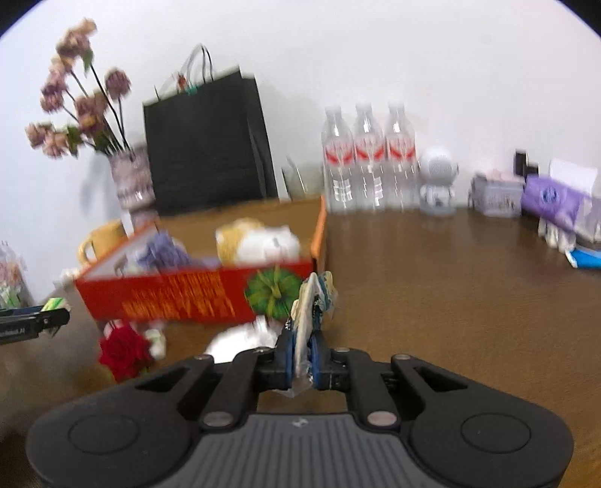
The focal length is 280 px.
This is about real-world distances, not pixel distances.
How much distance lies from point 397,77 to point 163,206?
0.584 metres

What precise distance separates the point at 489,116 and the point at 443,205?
0.826ft

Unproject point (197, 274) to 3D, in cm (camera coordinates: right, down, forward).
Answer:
(-9.9, 0.5, 25.6)

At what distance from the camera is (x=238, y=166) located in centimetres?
49.9

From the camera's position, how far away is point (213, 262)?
41.7 cm

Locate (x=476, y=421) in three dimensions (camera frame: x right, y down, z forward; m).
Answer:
(0.040, 0.035, 0.048)

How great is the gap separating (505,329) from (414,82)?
1.695 feet

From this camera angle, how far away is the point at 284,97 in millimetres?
525

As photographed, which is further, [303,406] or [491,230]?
[491,230]

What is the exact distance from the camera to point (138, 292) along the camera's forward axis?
0.279 meters

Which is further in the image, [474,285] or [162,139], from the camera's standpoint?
[162,139]

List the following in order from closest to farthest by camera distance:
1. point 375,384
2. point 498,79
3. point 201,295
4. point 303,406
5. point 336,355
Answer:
point 375,384 < point 336,355 < point 303,406 < point 201,295 < point 498,79

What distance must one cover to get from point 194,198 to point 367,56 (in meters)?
0.480

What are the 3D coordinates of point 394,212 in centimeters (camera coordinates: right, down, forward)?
(19.6, -12.0, 55.2)

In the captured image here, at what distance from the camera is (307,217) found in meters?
0.454

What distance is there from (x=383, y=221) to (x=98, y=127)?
643mm

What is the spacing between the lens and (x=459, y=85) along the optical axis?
1.421 ft

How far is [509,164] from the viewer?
48.7cm

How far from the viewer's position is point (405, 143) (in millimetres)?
480

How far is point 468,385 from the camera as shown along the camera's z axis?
65 millimetres

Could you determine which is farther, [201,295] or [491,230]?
[491,230]

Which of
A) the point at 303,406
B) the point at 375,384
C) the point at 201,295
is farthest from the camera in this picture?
the point at 201,295

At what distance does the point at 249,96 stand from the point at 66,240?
978 millimetres
